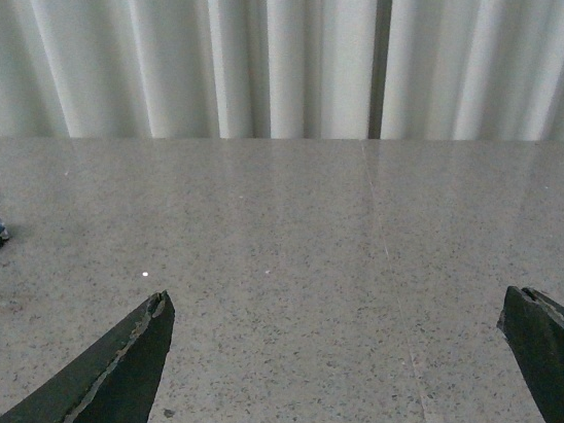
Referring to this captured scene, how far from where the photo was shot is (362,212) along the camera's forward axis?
458 millimetres

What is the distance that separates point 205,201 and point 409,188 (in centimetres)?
25.0

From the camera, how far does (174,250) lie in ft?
1.315

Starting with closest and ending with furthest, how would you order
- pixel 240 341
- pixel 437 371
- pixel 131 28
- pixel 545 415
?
pixel 545 415 < pixel 437 371 < pixel 240 341 < pixel 131 28

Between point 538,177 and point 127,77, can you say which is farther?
point 127,77

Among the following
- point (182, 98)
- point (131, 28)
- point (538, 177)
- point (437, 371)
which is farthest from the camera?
point (182, 98)

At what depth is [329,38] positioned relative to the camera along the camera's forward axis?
0.618 metres

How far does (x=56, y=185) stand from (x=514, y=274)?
53.6 cm

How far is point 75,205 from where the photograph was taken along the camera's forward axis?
1.588 feet

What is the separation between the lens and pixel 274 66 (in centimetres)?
62.8

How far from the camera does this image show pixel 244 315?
1.061 ft

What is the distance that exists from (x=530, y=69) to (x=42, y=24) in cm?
74.3

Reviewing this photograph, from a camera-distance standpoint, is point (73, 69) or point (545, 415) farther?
point (73, 69)

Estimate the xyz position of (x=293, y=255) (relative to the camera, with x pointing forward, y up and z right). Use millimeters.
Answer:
(391, -42, 11)

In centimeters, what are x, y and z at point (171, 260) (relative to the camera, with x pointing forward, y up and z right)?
(38.6, -4.6, -10.3)

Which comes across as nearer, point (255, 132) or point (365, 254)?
point (365, 254)

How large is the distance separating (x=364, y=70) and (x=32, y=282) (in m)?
0.510

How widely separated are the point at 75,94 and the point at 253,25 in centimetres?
31.0

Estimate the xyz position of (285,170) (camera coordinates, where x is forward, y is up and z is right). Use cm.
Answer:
(55.7, 5.6, 0.5)

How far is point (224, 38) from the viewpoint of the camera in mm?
605

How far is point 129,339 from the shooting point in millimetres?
80

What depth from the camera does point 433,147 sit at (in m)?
0.626

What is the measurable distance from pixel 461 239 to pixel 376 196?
11.7 centimetres
